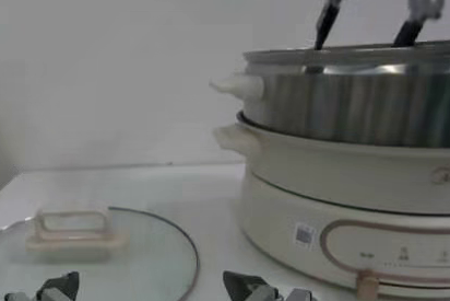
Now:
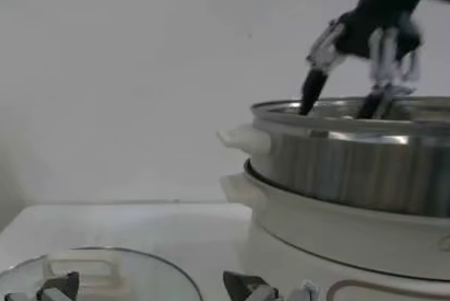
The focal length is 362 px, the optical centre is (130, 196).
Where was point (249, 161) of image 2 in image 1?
[242, 112]
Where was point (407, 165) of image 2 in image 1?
[404, 96]
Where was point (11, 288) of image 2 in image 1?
[5, 246]
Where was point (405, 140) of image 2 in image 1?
[402, 69]
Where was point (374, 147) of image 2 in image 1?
[370, 78]
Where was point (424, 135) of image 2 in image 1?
[421, 62]
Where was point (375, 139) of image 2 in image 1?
[371, 70]
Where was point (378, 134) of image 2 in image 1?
[374, 64]
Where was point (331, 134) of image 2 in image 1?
[326, 68]
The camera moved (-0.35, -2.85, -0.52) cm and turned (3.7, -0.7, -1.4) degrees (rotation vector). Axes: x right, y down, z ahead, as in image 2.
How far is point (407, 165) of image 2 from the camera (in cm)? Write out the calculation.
Same point in image 1: (404, 96)
Lens distortion: too large to triangulate
Depth by eye ~ 26.8 cm
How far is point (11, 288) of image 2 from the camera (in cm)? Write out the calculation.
Same point in image 1: (5, 246)
Lens distortion: small
Without the rotation = (5, 246) rotated by (-3.7, 0.7, 1.4) degrees = (7, 267)
Shift in y = 267 - 288 = -21 px
Pixels from centre = 267 - 196 = 71 px
Depth = (focal length * move down - pixels from centre * move ahead) / shift = (362 * (-2.85) - 71 * (-0.52)) / (-21) = (-1031.7 - (-36.92)) / (-21) = -994.78 / (-21) = 47.4 cm
